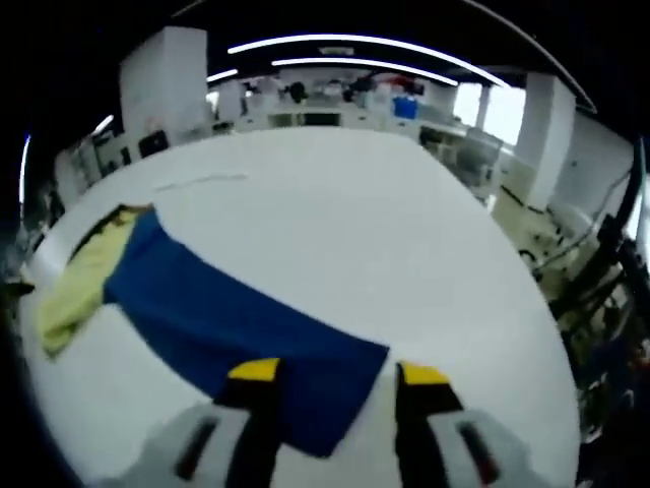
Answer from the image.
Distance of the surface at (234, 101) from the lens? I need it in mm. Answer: 1664
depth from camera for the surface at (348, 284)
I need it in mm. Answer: 184
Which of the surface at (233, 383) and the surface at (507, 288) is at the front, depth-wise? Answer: surface at (233, 383)
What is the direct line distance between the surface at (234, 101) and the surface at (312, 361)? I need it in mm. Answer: 2642
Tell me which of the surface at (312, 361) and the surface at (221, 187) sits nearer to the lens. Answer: surface at (312, 361)
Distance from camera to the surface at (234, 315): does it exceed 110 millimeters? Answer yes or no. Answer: Yes
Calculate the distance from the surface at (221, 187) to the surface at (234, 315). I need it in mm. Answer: 267
